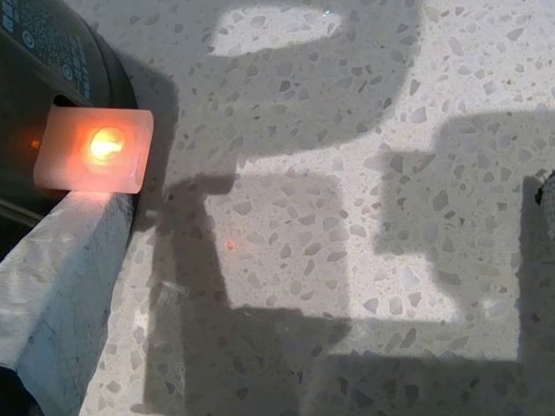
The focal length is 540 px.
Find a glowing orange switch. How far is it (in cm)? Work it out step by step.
Position in the image: (98, 137)
Edges: (39, 146), (149, 152)
Span in the image = sqrt((149 - 39)**2 + (152 - 146)**2) = 110 px
Actual span ~ 2.1 cm
Depth = focal length * actual span / span in the image = 540 * 2.1 / 110 = 10.3 cm
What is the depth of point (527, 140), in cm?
13.5
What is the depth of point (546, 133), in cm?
13.4
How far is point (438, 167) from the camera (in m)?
0.14
